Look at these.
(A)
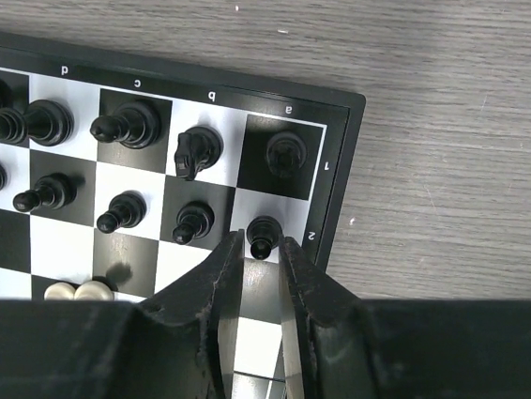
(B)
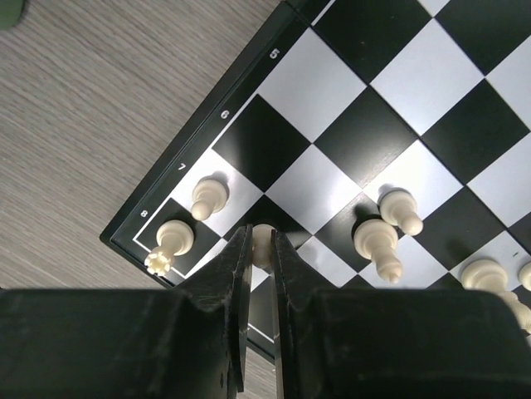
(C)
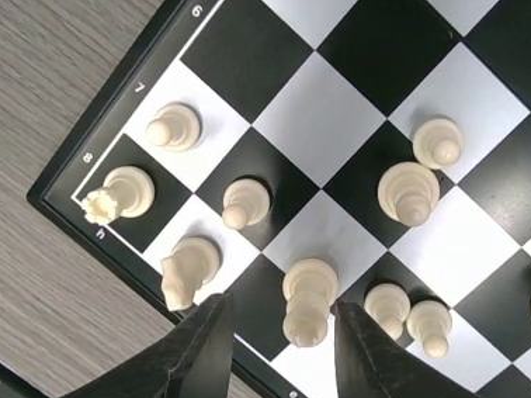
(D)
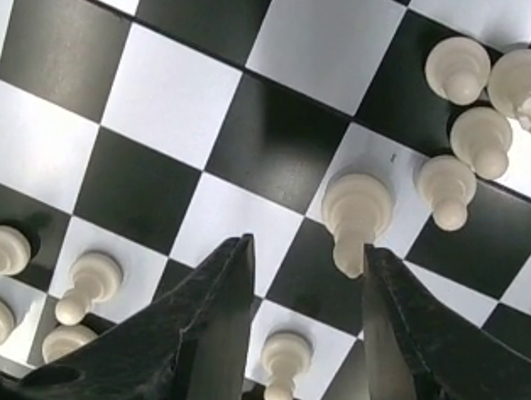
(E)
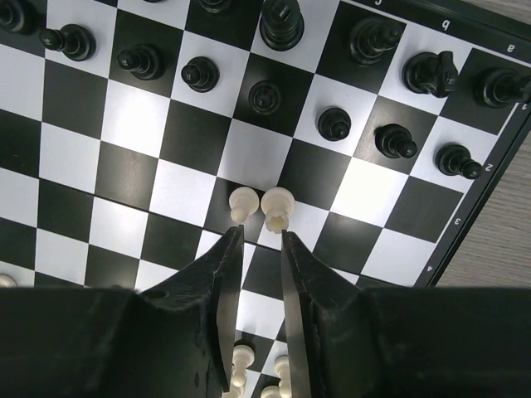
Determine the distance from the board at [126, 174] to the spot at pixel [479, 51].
0.181 metres
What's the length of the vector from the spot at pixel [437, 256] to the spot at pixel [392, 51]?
0.113 metres
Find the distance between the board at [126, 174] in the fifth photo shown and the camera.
0.174 metres
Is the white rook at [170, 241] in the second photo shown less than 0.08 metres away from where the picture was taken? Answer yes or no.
no
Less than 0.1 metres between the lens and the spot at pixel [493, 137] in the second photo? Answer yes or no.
no
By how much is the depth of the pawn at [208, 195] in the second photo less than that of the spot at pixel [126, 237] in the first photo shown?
0.029 metres
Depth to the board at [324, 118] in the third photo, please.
0.181 metres
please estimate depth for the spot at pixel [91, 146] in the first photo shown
0.159 metres
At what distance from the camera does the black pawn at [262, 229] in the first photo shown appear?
0.156 metres
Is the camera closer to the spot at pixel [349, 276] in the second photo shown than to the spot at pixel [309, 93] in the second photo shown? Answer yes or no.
no
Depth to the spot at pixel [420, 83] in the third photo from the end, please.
0.173 metres
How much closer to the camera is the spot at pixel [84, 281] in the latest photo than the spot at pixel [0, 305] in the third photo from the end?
0.037 metres
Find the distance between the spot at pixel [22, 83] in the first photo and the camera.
0.154 metres
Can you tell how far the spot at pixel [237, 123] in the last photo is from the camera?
0.160 metres
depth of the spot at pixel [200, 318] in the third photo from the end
0.123 metres
